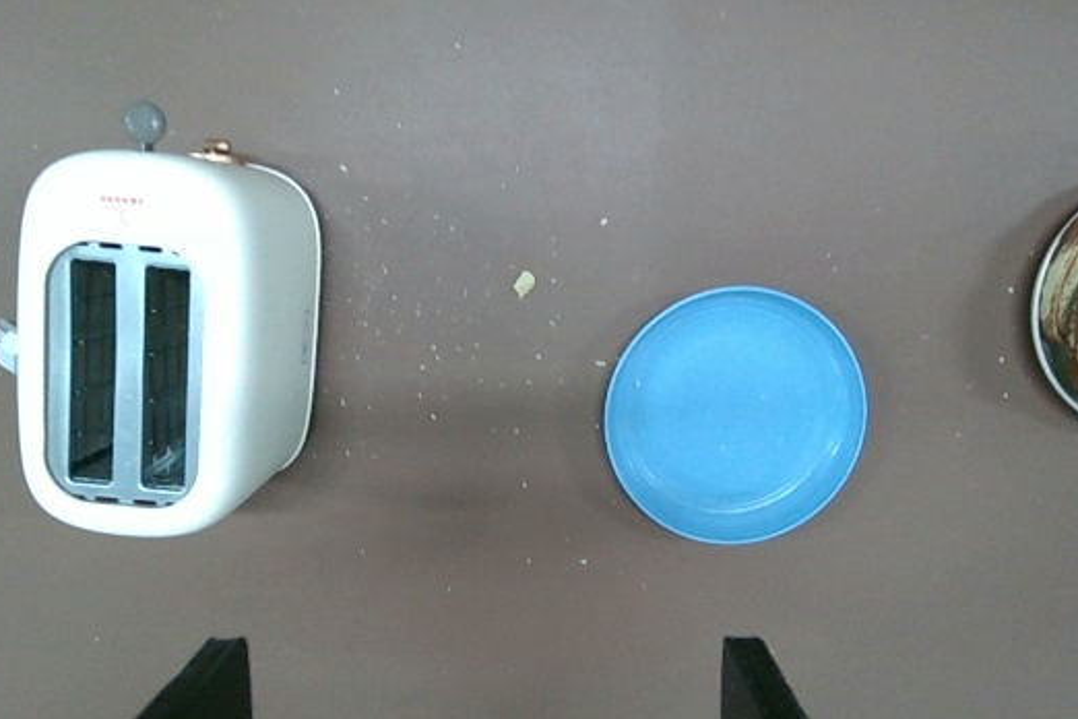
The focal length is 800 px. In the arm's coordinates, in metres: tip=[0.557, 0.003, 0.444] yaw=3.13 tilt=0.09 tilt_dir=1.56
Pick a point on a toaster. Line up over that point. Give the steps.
Toaster: pixel (157, 344)
Going straight down, the gripper lands at: (525, 327)
Offset right in the picture ≈ -0.211 m
Offset up in the picture ≈ 0.018 m (measured in the arm's xy plane; from this camera angle, the point appears below the landing spot)
Picture right, in the arm's axes = (cos(yaw), sin(yaw)) = (cos(3.13), sin(3.13)) = (-1.000, 0.012)
Picture up, in the arm's axes = (-sin(yaw), cos(yaw)) = (-0.012, -1.000)
Move = offset right * picture right + offset up * picture up = -0.211 * (-1.000, 0.012) + 0.018 * (-0.012, -1.000) = (0.211, -0.021) m
Goal = tip + move = (0.557, 0.003) + (0.211, -0.021) = (0.768, -0.018) m
Distance to move = sqrt(0.211^2 + (-0.021)^2) = 0.212 m
Lined up already (within 0.02 m)? 0.212 >= 0.02, so no
